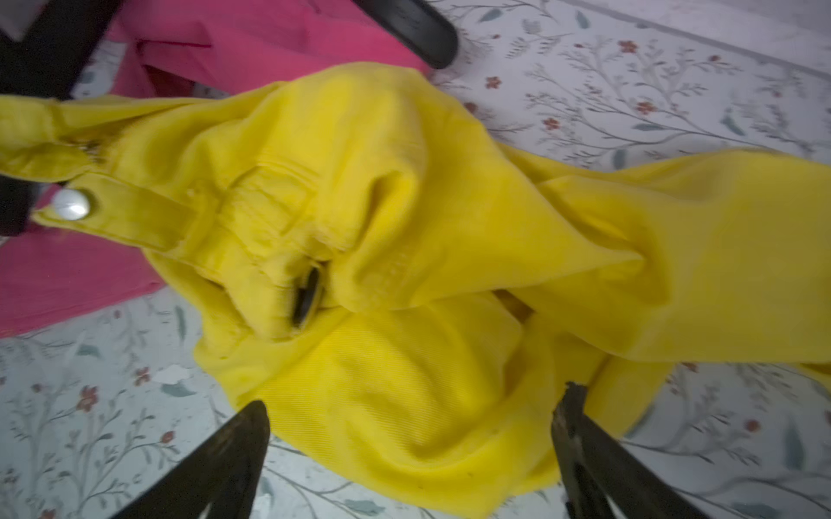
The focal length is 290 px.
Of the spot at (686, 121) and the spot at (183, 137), the spot at (686, 121) is lower.
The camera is 0.241 meters above the table.
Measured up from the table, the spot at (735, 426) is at 0.000 meters.
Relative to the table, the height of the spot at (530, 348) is 0.033 meters.
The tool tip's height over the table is 0.135 meters.
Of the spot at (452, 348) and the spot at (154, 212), the spot at (452, 348) is lower.
